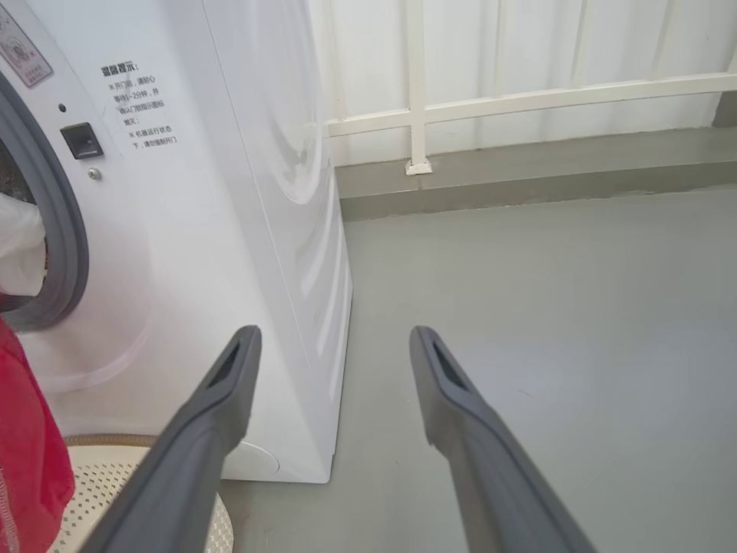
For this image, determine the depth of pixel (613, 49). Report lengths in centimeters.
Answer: In camera coordinates, pixel (613, 49) has a depth of 105.5 centimeters.
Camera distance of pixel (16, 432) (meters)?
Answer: From where the picture was taken, pixel (16, 432) is about 0.226 meters away.
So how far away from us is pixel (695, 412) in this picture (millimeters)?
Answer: The distance between the lens and pixel (695, 412) is 529 millimeters.
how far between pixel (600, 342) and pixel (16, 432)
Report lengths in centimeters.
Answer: The distance from pixel (600, 342) to pixel (16, 432) is 75.5 centimeters.
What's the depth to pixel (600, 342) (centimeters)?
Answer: Measured from the camera, pixel (600, 342) is 64.8 centimeters away.
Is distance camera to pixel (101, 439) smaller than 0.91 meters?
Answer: yep
